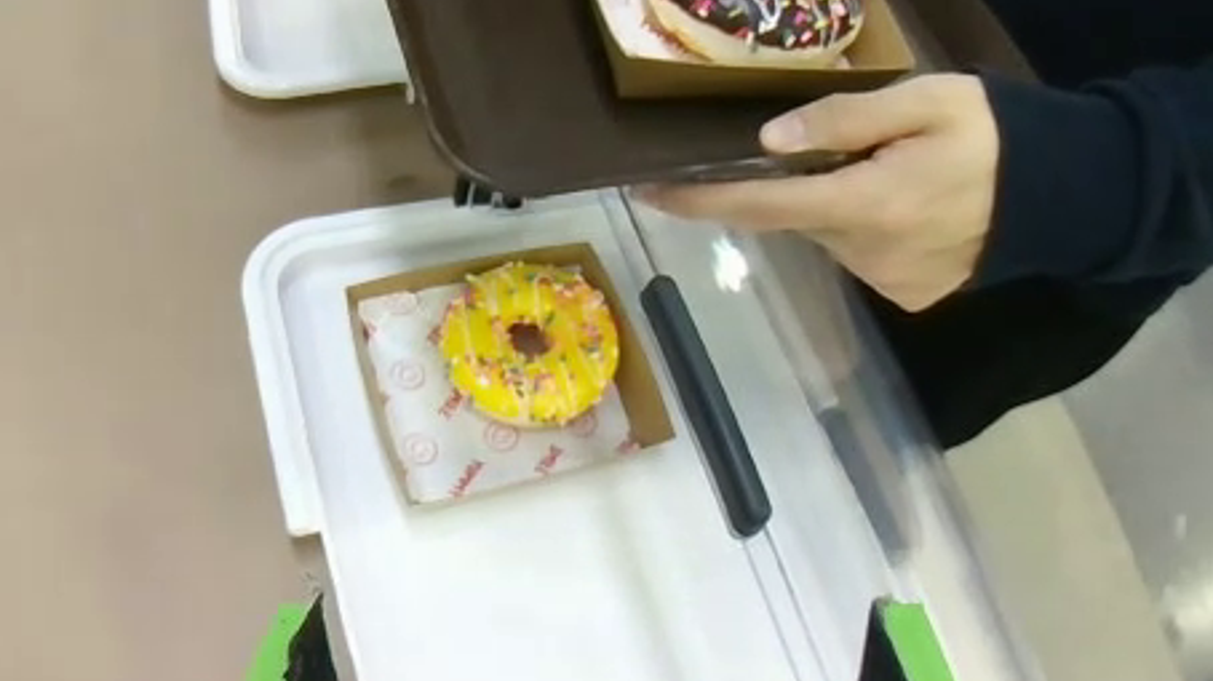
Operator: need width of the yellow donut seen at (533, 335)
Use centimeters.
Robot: 9.4
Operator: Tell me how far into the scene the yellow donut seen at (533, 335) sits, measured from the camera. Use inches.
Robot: 20.0
